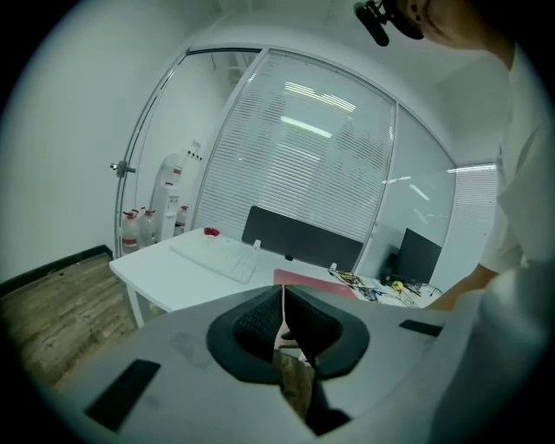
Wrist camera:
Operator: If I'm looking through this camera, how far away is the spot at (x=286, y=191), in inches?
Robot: 31.2in
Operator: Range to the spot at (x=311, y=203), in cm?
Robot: 80.9cm
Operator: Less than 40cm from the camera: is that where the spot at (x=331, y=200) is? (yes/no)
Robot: No
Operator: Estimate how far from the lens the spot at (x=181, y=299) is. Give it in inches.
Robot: 10.4in
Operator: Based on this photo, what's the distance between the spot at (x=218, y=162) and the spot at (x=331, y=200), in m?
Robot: 0.770m
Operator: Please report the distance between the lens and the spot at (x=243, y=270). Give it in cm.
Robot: 46.8cm
